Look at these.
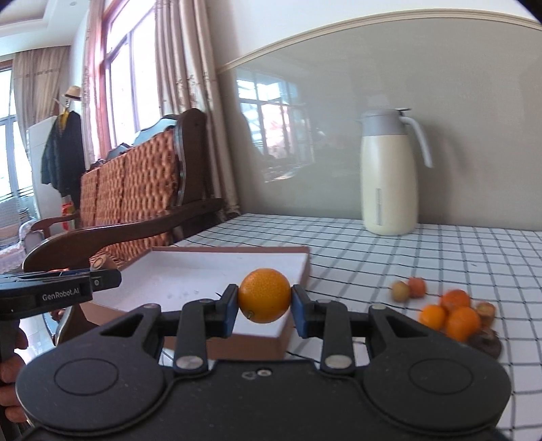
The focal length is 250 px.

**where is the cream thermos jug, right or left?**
Right

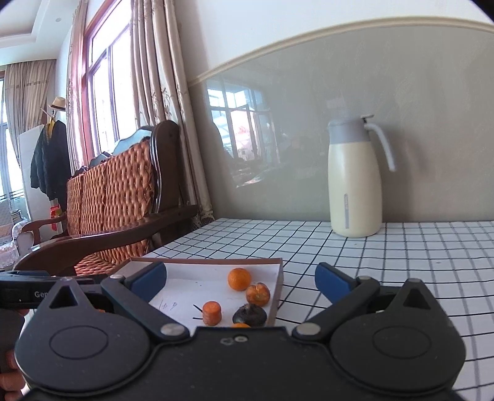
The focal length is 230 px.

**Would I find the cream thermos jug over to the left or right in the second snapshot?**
Right

